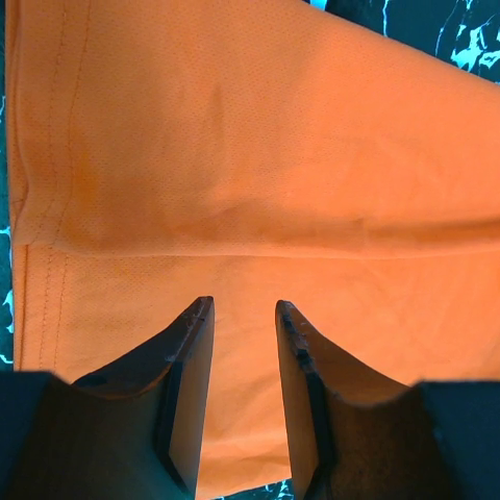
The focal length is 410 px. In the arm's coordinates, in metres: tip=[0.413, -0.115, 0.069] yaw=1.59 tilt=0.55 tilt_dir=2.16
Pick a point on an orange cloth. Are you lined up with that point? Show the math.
Orange cloth: at (251, 153)
Going straight down, the gripper lands at: (198, 246)
Offset right in the picture ~ 0.028 m
Offset up in the picture ~ 0.037 m
Picture right, in the arm's axes = (cos(yaw), sin(yaw)) = (cos(1.59), sin(1.59)) = (-0.019, 1.000)
Picture up, in the arm's axes = (-sin(yaw), cos(yaw)) = (-1.000, -0.019)
Move = offset right * picture right + offset up * picture up = 0.028 * (-0.019, 1.000) + 0.037 * (-1.000, -0.019) = (-0.038, 0.027) m
Goal = tip + move = (0.413, -0.115) + (-0.038, 0.027) = (0.375, -0.088) m
Length of the move = sqrt((-0.038)**2 + 0.027**2) = 0.047 m
Lined up (within 0.02 m)? 0.047 >= 0.02, so no
